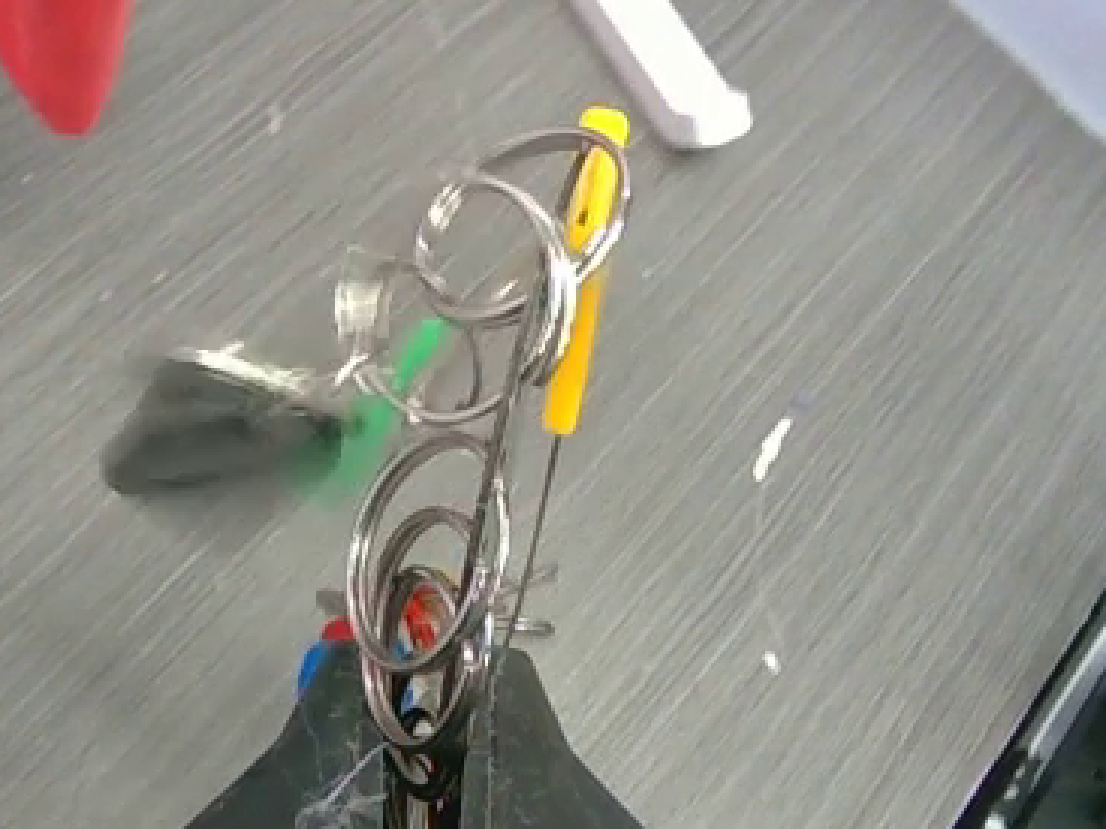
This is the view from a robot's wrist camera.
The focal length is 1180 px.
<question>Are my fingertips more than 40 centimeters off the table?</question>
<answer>no</answer>
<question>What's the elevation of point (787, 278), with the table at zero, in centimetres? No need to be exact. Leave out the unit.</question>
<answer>0</answer>
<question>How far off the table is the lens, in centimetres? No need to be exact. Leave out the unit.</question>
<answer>41</answer>
